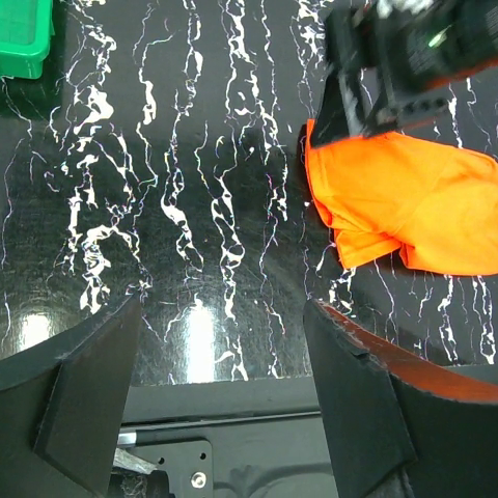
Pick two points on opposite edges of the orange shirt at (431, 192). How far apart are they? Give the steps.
True size ≈ 15.1 cm
Endpoints: (427, 270), (435, 143)
Size in the image = √((435 − 427)² + (270 − 143)²) = 127 px
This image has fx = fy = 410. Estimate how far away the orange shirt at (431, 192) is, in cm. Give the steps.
Depth = focal length × true size ÷ size in the image = 410 × 15.1 ÷ 127 = 48.7 cm
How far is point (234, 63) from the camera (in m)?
0.49
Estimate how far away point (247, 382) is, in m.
0.42
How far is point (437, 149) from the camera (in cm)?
47.4
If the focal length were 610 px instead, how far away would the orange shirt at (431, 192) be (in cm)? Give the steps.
Depth = focal length × true size ÷ size in the image = 610 × 15.1 ÷ 127 = 72.5 cm
